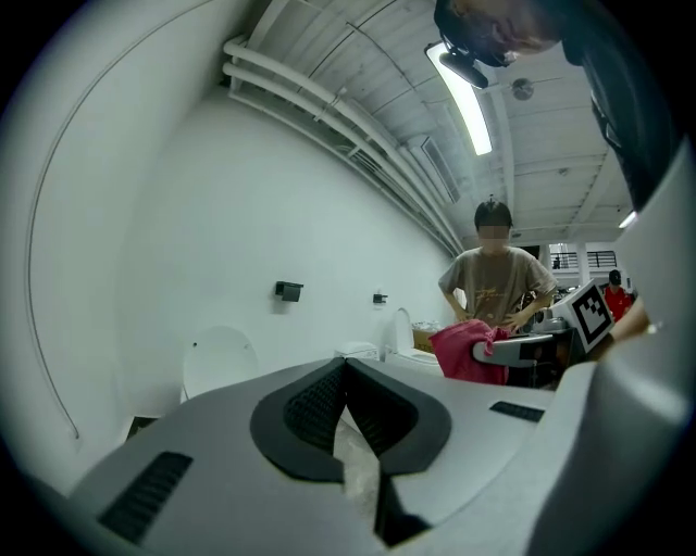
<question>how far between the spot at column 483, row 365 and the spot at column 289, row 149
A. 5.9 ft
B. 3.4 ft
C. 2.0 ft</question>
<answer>A</answer>
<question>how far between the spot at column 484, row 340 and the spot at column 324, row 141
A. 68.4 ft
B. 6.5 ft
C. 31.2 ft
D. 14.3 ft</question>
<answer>B</answer>
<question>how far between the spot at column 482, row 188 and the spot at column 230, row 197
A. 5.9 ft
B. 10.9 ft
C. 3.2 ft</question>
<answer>B</answer>
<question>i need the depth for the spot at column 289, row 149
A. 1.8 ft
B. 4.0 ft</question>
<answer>B</answer>
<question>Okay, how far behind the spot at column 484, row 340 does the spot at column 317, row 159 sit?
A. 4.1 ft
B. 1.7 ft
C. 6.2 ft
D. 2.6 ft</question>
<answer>A</answer>
